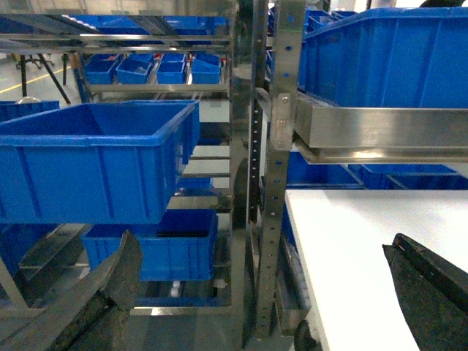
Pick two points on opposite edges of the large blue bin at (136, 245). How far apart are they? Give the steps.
True size ≈ 41.4 cm
Opposite edges: (84, 245), (213, 245)
Apparent size = 213 - 84 = 129 px
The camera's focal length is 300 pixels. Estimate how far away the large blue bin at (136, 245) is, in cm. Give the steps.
Distance from the camera = focal length · true size / apparent size = 300 · 41.4 / 129 = 96.3 cm
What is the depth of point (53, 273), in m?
1.038
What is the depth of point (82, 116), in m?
0.889
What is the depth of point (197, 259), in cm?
96.4
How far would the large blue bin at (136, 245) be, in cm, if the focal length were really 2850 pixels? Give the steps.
Distance from the camera = focal length · true size / apparent size = 2850 · 41.4 / 129 = 914.7 cm
